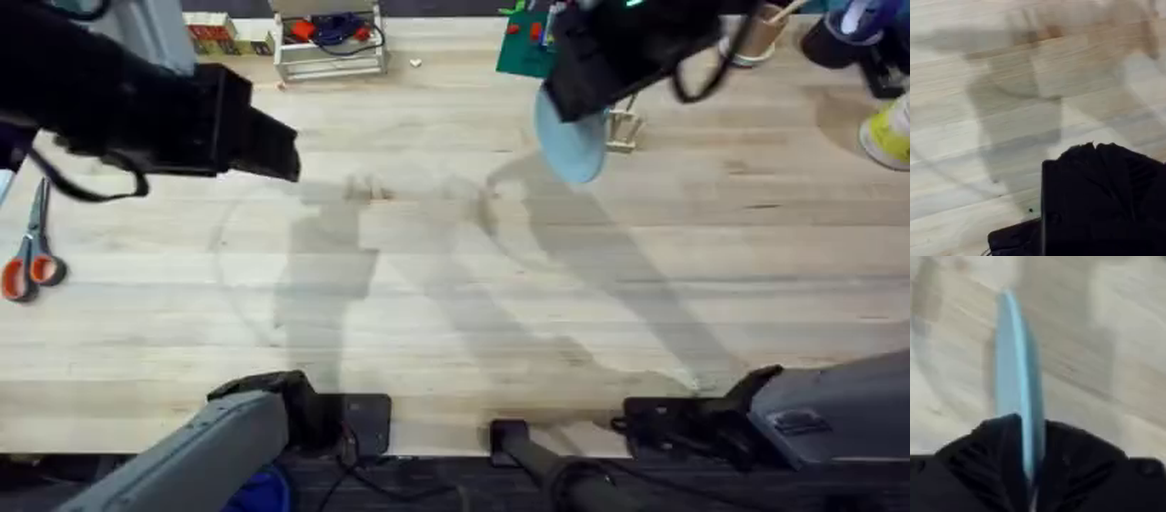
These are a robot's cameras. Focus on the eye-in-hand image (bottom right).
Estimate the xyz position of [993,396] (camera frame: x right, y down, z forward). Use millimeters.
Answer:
(-40, 11, 421)

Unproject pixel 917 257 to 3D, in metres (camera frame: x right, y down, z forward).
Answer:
(-0.098, -0.102, 0.384)

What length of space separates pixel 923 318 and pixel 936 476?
0.271 meters

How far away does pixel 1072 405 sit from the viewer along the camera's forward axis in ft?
1.427

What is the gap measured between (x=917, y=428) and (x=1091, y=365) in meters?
0.168

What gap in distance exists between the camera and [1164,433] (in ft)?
1.488

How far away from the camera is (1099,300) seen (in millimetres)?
410

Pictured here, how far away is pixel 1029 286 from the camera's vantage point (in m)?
0.400

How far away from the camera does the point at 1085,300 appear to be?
40.9 centimetres

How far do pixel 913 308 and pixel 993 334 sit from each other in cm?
7.0

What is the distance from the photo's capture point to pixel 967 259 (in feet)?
1.274

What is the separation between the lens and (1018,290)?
40.0cm

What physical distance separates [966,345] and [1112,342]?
0.129 meters

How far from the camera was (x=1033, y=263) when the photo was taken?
0.395 metres

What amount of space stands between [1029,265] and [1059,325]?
5.6cm

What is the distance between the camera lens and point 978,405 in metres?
0.425

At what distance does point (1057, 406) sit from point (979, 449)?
10.80 inches

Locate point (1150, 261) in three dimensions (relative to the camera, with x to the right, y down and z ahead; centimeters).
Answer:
(9.5, -10.3, 40.5)
